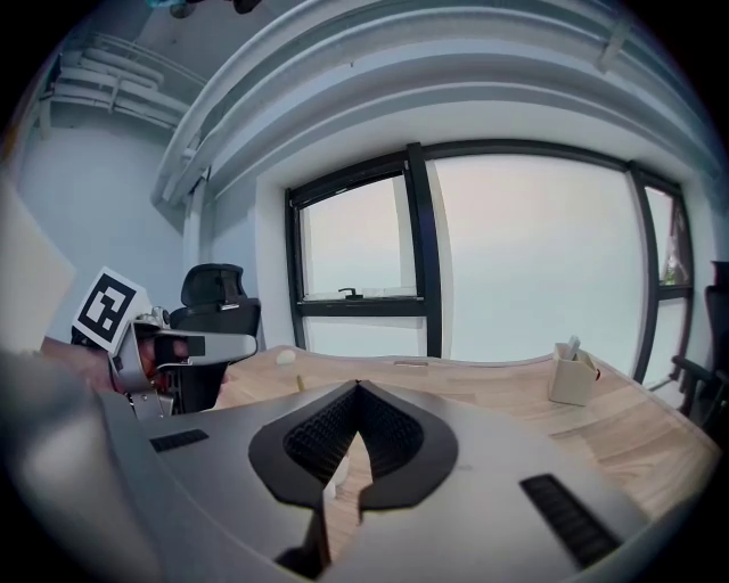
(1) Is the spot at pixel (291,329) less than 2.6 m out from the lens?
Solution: Yes
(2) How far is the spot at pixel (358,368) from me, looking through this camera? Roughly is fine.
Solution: Somewhere near 0.55 m.
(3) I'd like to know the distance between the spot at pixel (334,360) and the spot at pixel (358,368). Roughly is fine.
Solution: Roughly 0.12 m in a straight line.
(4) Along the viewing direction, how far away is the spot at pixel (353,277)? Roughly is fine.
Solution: Its depth is about 1.02 m.
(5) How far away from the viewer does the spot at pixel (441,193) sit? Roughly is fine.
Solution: That's 0.79 m.
